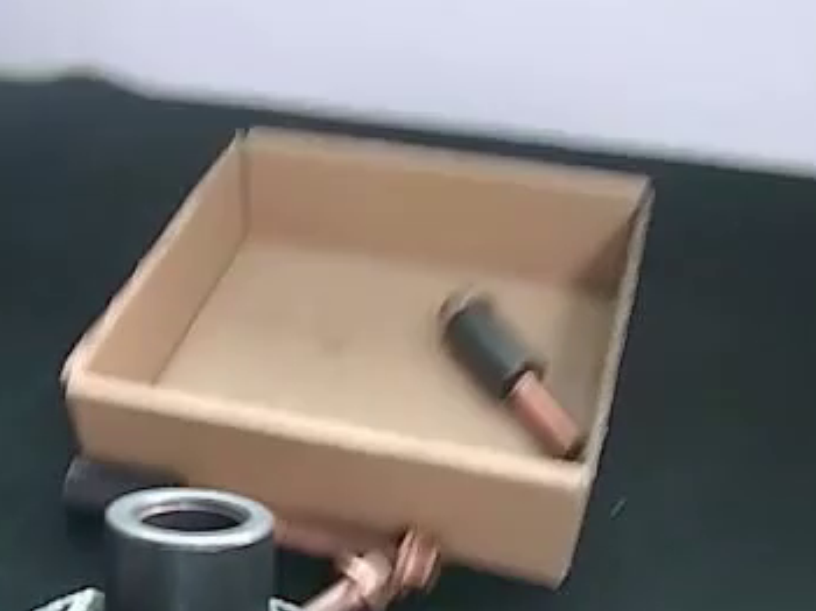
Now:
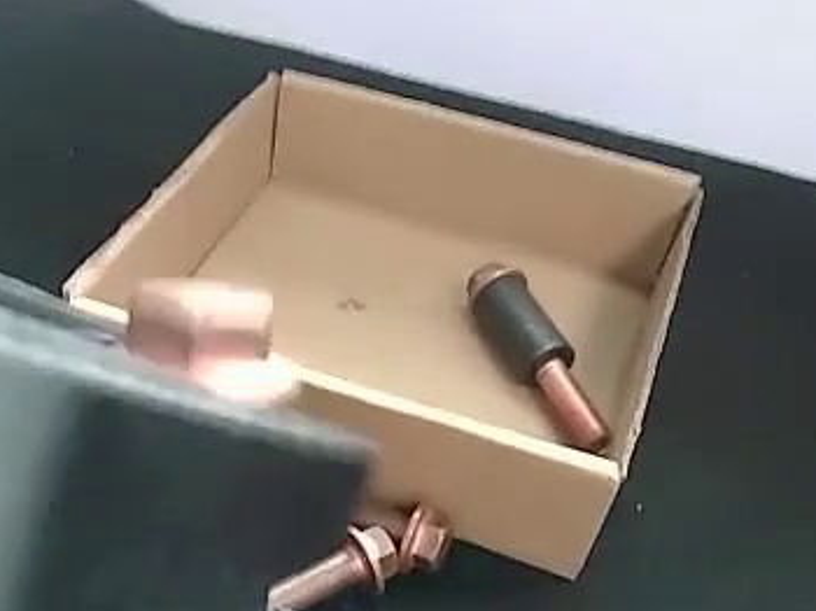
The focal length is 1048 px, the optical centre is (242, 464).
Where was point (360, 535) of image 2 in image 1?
[356, 564]
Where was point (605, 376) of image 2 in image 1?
[576, 382]
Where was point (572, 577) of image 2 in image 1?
[555, 586]
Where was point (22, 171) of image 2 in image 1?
[16, 259]
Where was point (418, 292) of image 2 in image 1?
[395, 327]
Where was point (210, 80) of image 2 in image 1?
[182, 143]
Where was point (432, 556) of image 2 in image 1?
[423, 582]
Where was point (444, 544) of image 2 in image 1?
[433, 570]
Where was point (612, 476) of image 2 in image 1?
[581, 483]
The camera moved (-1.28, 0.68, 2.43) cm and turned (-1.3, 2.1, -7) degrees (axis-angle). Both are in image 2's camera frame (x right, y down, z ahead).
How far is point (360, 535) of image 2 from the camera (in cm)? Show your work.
In image 1: (356, 564)
Lens distortion: small
With the camera's turn undone = (356, 564) rotated by (1.3, -2.1, 7) degrees = (306, 551)
Disparity in x = 306 − 360 = -54 px
Pixels from centre = 306 − 242 = 64 px
Depth = (focal length × move right − pixels from centre × move ahead) / disparity = (1048 × (-1.28) − 64 × 2.43) / (-54) = (-1341.44 − 155.52) / (-54) = -1496.96 / (-54) = 27.7 cm
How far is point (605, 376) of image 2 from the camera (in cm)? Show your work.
In image 1: (576, 382)
Lens distortion: small
With the camera's turn undone = (576, 382) rotated by (1.3, -2.1, 7) degrees = (544, 398)
Disparity in x = 544 − 605 = -61 px
Pixels from centre = 544 − 242 = 302 px
Depth = (focal length × move right − pixels from centre × move ahead) / disparity = (1048 × (-1.28) − 302 × 2.43) / (-61) = (-1341.44 − 733.86) / (-61) = -2075.3 / (-61) = 34.0 cm
